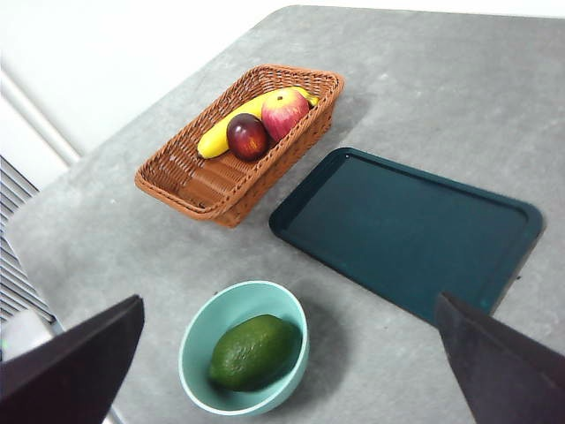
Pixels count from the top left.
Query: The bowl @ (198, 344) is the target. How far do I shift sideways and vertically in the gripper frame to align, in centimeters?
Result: Shift 8.7 cm left and 18.3 cm down.
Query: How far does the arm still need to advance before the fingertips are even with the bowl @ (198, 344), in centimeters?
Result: About 20.2 cm along the axis.
